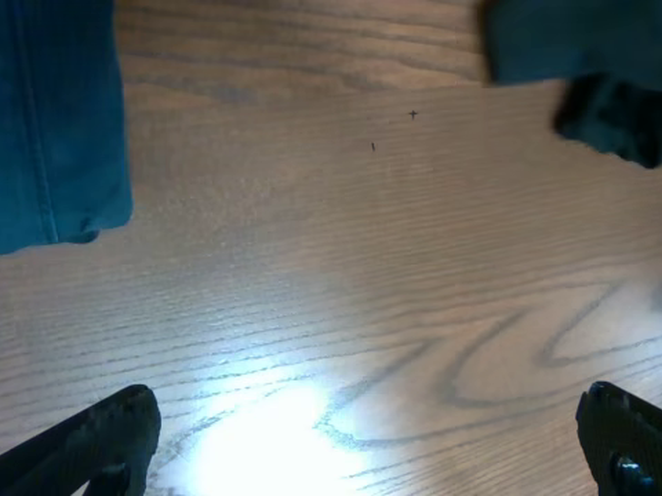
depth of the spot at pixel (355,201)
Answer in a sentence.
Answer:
It's roughly 0.302 m from the lens.
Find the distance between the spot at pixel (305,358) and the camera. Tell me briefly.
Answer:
Depth: 0.301 m.
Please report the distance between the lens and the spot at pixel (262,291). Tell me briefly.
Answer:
About 0.289 m.
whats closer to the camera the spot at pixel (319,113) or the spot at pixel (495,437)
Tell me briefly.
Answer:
The spot at pixel (319,113), by the look of it.
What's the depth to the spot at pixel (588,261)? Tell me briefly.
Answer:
Close to 0.367 m.
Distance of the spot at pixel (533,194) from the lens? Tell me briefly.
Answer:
Roughly 0.345 m from the viewpoint.
